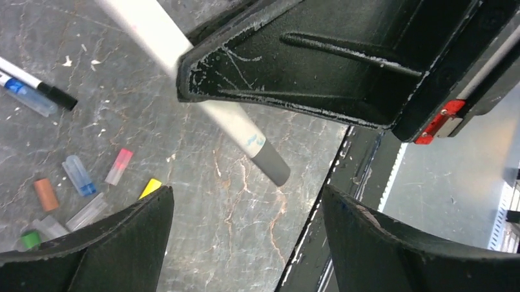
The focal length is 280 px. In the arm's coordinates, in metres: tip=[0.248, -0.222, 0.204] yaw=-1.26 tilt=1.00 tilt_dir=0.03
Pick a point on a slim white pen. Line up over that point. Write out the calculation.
Slim white pen: pixel (140, 15)
Going straight down, the gripper lands at: (181, 181)
Offset right in the image: about -0.056 m
Offset up in the image: about 0.056 m
Image right, in the arm's axes = (cos(yaw), sin(yaw)) = (cos(-1.26), sin(-1.26)) = (0.306, -0.952)
Image up, in the arm's axes = (-sin(yaw), cos(yaw)) = (0.952, 0.306)
Move = offset right * image right + offset up * image up = -0.056 * (0.306, -0.952) + 0.056 * (0.952, 0.306) = (0.036, 0.070) m
Goal = tip + move = (0.248, -0.222) + (0.036, 0.070) = (0.284, -0.152) m
Length of the move = sqrt(0.036^2 + 0.070^2) = 0.079 m
Lined up already (within 0.02 m)? 0.079 >= 0.02, so no
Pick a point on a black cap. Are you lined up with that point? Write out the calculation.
Black cap: pixel (53, 93)
Going straight down, the gripper lands at: (181, 181)
Offset right in the image: about -0.127 m
Offset up in the image: about 0.089 m
Image right, in the arm's axes = (cos(yaw), sin(yaw)) = (cos(-1.26), sin(-1.26)) = (0.306, -0.952)
Image up, in the arm's axes = (-sin(yaw), cos(yaw)) = (0.952, 0.306)
Move = offset right * image right + offset up * image up = -0.127 * (0.306, -0.952) + 0.089 * (0.952, 0.306) = (0.046, 0.148) m
Goal = tip + move = (0.248, -0.222) + (0.046, 0.148) = (0.294, -0.074) m
Length of the move = sqrt(0.046^2 + 0.148^2) = 0.155 m
Lined up (within 0.02 m)? 0.155 >= 0.02, so no
